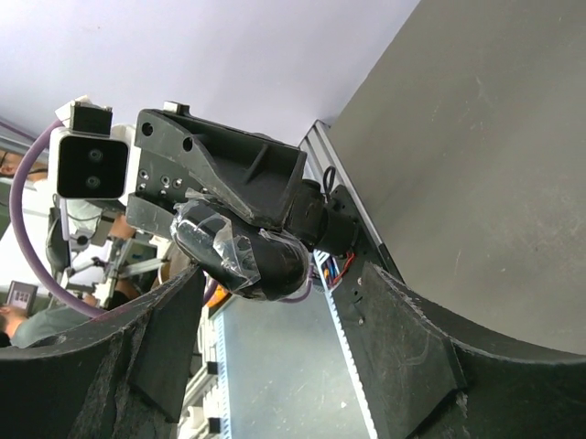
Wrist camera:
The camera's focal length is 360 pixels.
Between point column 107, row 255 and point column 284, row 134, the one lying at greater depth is point column 107, row 255.
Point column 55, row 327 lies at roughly 2.595 m from the camera.
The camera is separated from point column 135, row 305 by 0.097 m.
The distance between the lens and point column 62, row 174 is 0.220 m.
